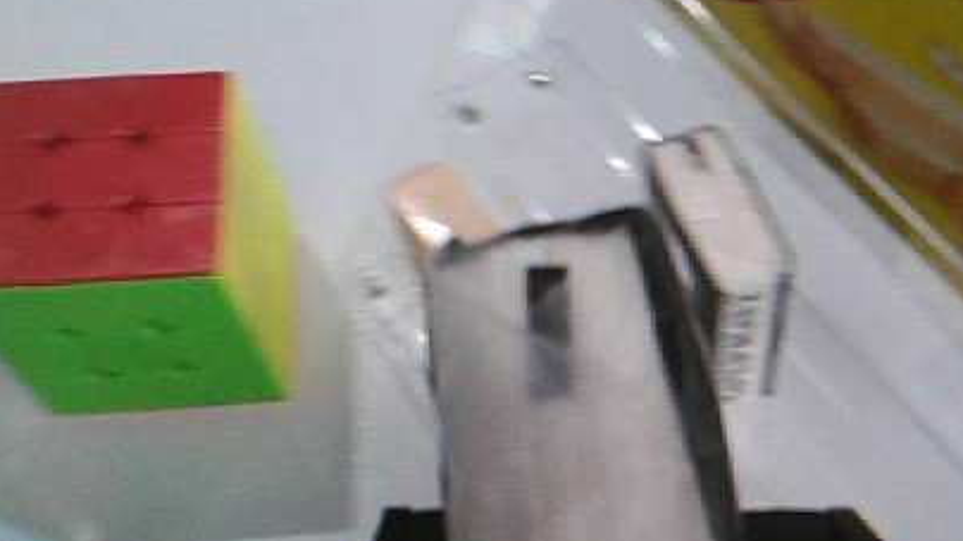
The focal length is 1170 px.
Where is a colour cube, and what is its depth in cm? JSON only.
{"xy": [120, 260], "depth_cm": 37.7}
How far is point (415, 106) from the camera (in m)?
0.540
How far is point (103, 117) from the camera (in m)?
0.415
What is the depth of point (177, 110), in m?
0.418
